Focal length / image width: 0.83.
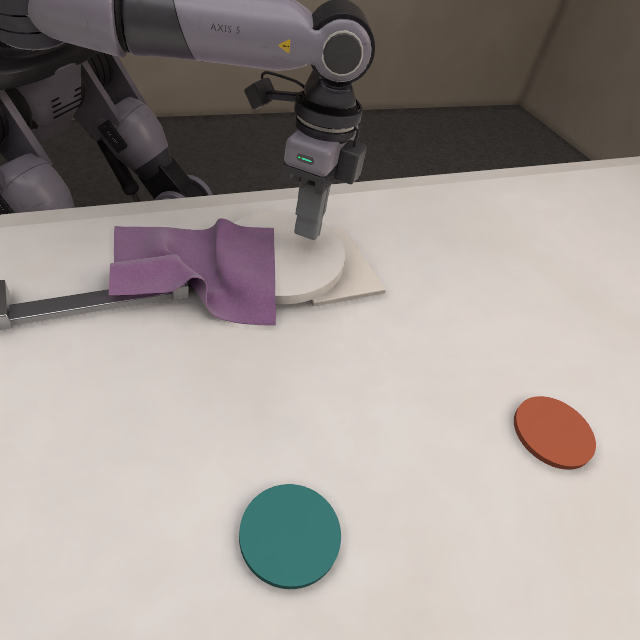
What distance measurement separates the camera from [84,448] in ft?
1.534

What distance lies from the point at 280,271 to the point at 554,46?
2925 millimetres

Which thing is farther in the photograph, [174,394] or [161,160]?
[161,160]

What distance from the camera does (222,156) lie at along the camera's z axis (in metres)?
2.232

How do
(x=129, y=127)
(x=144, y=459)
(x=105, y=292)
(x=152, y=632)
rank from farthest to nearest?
1. (x=129, y=127)
2. (x=105, y=292)
3. (x=144, y=459)
4. (x=152, y=632)

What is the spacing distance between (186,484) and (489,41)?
2.958m

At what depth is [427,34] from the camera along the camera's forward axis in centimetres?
259.2

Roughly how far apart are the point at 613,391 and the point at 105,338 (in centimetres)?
56.9

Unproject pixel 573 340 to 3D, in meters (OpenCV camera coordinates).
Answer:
(0.317, 0.026, 0.667)

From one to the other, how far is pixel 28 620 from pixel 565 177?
3.279ft

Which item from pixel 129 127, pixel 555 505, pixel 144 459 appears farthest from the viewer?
pixel 129 127

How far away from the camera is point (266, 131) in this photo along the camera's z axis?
2.440 meters

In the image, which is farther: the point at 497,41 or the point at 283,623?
the point at 497,41

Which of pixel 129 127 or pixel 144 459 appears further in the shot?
pixel 129 127

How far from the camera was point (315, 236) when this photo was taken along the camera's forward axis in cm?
64.3

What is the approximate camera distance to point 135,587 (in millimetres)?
399

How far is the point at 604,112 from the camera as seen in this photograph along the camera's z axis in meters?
2.657

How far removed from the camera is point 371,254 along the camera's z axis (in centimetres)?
72.3

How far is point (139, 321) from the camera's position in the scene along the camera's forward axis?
577 millimetres

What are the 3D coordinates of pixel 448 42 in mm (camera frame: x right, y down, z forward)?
(642, -1387, 2668)

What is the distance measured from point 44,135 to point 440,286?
83.4cm

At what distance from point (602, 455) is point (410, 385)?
0.681 ft

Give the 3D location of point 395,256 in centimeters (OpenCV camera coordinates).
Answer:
(10.3, -8.7, 72.8)
